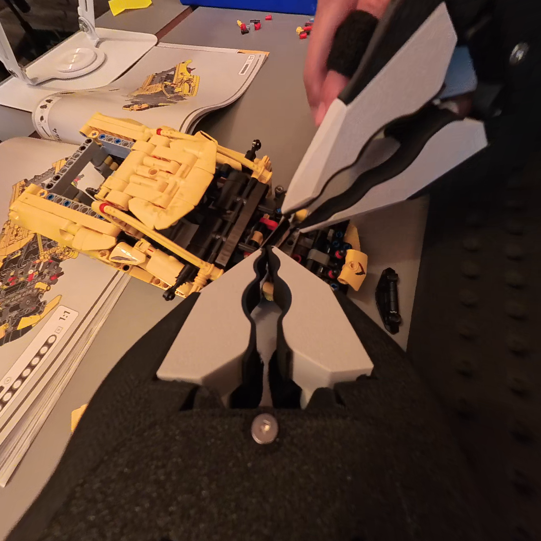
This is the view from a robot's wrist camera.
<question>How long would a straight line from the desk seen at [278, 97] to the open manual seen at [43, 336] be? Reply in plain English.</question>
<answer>Going straight from the desk seen at [278, 97] to the open manual seen at [43, 336] covers 34.7 cm.</answer>
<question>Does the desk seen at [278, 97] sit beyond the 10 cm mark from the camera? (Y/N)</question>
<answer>Y</answer>
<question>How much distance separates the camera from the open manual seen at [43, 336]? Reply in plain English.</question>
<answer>From where the picture was taken, the open manual seen at [43, 336] is about 17.5 cm away.</answer>
